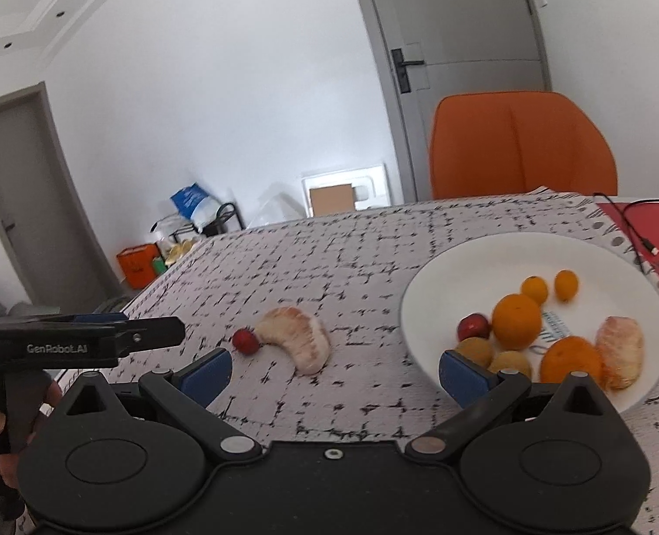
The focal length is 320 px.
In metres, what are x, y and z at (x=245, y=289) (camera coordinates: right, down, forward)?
(-0.101, 0.026, 0.381)

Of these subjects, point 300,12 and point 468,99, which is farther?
point 300,12

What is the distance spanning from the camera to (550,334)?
0.20 metres

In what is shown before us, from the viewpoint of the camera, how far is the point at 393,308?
0.28 m

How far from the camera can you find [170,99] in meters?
1.67

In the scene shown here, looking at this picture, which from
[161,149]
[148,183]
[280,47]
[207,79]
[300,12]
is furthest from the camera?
[148,183]

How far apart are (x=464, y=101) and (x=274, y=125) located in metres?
1.27

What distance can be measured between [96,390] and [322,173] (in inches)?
69.61

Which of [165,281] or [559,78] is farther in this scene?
[559,78]

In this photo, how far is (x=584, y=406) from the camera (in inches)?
2.44

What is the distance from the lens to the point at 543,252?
0.25 metres

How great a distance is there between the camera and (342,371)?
23.5 cm

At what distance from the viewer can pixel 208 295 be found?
393mm

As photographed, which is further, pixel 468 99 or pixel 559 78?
pixel 559 78

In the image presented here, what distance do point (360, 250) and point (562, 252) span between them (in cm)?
23.1

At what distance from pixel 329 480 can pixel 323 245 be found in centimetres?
39.0

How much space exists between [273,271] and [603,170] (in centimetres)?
72.8

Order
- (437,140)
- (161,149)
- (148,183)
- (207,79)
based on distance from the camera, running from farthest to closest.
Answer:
1. (148,183)
2. (161,149)
3. (207,79)
4. (437,140)

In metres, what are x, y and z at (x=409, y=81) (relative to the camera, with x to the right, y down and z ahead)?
(0.386, -0.914, 1.372)

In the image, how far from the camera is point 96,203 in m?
2.22

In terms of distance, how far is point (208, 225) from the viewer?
1864 mm

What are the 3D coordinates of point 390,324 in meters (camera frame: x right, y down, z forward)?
(0.051, 0.048, 0.267)

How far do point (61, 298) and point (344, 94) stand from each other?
2494mm
